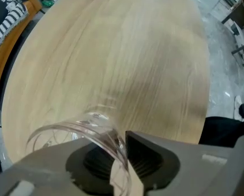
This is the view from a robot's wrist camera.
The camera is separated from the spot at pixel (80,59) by 13 cm.
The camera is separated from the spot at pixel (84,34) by 13 cm.
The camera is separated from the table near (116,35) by 13 cm.
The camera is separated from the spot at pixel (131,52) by 13 cm.
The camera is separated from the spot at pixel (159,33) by 14 cm.
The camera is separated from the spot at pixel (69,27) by 13 cm.
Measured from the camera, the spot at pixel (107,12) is 13 cm away.
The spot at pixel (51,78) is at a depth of 13 cm.
